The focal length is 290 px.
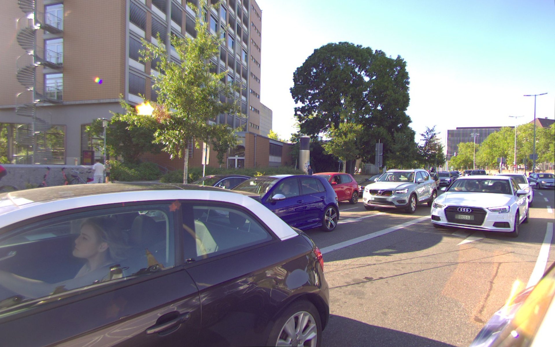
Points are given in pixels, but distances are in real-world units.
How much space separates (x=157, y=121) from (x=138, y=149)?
2064 cm

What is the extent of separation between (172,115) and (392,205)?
8.42m

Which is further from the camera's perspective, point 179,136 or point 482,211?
point 179,136

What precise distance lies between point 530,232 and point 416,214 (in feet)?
10.5

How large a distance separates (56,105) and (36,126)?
3.21 meters

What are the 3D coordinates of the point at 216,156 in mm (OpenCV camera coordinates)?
(-4955, -1190, 24960)

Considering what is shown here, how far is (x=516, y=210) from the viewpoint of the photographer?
254 inches

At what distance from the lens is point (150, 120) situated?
10.5 m

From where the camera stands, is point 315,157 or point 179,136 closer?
point 179,136

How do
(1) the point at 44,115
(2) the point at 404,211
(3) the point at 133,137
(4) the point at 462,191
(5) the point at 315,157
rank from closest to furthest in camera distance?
(4) the point at 462,191 < (2) the point at 404,211 < (3) the point at 133,137 < (1) the point at 44,115 < (5) the point at 315,157

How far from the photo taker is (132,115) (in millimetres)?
10069

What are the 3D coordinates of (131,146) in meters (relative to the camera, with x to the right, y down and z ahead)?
(-14.01, -2.29, 28.35)

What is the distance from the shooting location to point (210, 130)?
36.3ft

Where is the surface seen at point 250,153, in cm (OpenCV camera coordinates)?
(-249, -171, 3080)

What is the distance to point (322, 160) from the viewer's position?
5075 centimetres

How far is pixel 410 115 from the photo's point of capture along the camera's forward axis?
37.0 metres

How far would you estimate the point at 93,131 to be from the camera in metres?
25.8

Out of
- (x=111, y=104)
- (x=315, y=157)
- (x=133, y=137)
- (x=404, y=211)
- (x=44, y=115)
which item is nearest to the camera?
(x=404, y=211)

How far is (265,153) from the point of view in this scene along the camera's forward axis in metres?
35.0

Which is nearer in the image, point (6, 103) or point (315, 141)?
point (6, 103)

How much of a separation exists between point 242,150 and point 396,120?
2060 centimetres

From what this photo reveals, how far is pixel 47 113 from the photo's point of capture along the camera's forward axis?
31704mm

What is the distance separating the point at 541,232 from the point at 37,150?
43188mm
